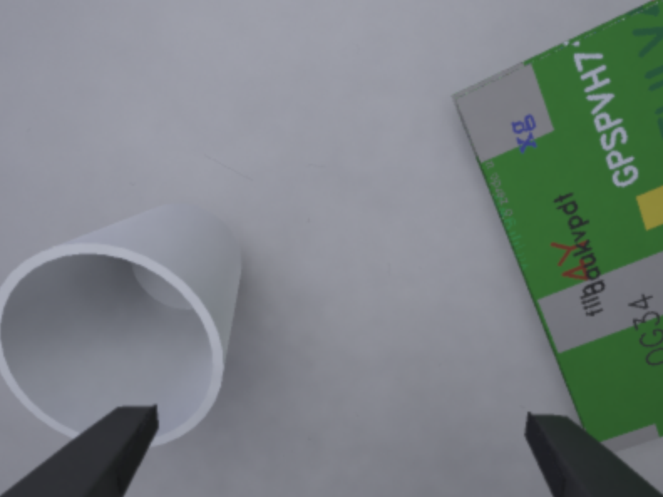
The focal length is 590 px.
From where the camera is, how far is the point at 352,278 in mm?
249

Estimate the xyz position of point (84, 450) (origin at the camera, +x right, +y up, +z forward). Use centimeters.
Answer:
(-4.4, -3.6, 10.6)

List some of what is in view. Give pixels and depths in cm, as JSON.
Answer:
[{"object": "cup", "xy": [123, 322], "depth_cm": 23.2}]

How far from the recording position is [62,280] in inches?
7.90

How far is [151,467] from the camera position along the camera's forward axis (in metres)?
0.29

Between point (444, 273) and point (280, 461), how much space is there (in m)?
0.12

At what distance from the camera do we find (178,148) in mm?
235

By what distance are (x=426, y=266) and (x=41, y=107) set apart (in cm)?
16.3

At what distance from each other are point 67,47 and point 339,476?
21.9 cm

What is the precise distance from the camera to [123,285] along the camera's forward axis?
0.24 meters

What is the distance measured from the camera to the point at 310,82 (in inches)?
8.80

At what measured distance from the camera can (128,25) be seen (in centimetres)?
22.1

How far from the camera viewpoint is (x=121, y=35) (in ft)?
0.73

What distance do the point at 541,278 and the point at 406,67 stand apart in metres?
0.10

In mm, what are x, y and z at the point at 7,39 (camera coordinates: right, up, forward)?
(-119, 77, 225)
